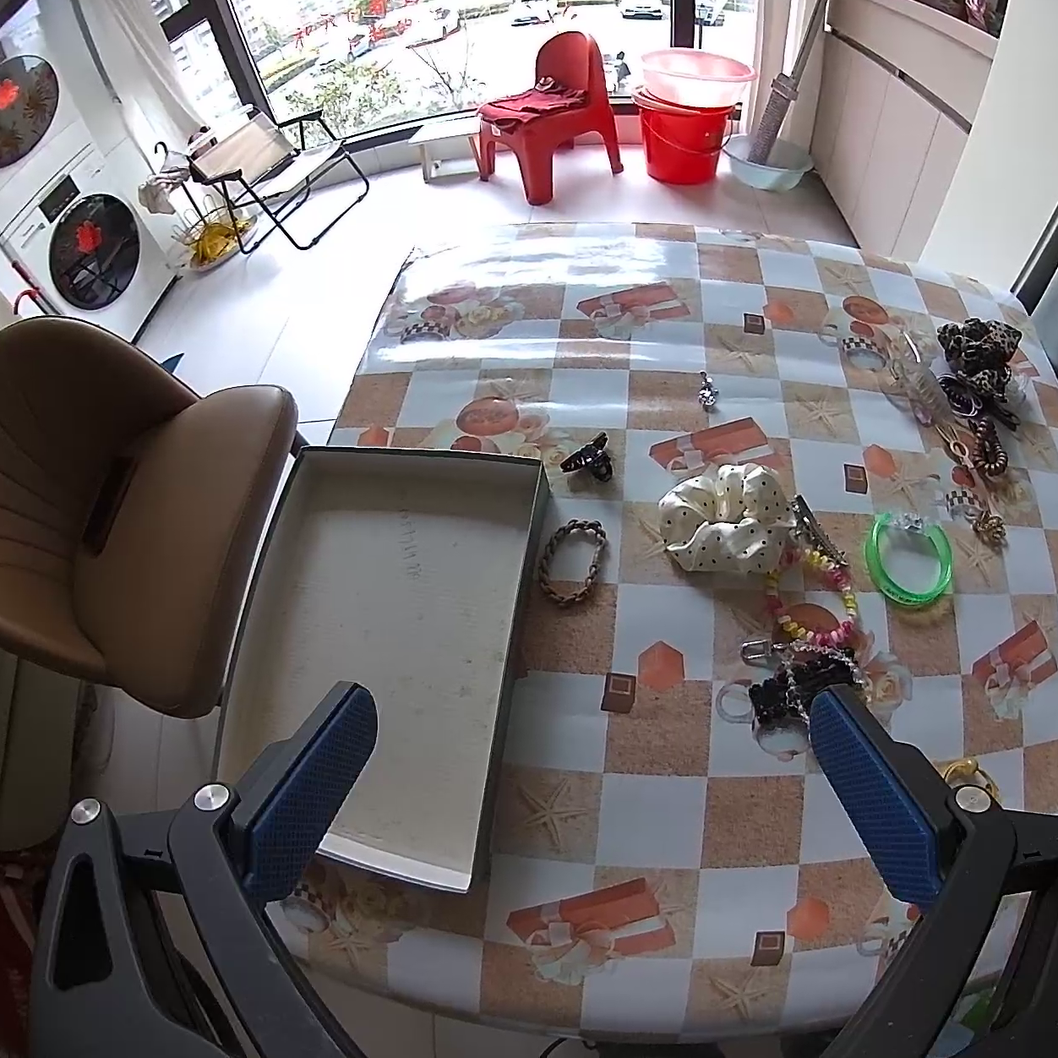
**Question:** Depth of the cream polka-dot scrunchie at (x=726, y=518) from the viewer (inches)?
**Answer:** Roughly 14 inches from the viewpoint.

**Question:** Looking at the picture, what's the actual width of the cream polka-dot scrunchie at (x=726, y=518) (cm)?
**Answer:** roughly 10 centimetres

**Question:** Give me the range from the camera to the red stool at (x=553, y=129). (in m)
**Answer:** Looks like 1.26 metres.

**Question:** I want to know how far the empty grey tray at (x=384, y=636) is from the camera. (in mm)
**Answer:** I'd estimate 347 millimetres.

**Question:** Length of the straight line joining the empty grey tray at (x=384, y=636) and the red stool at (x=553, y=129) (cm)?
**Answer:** Roughly 163 centimetres in a straight line.

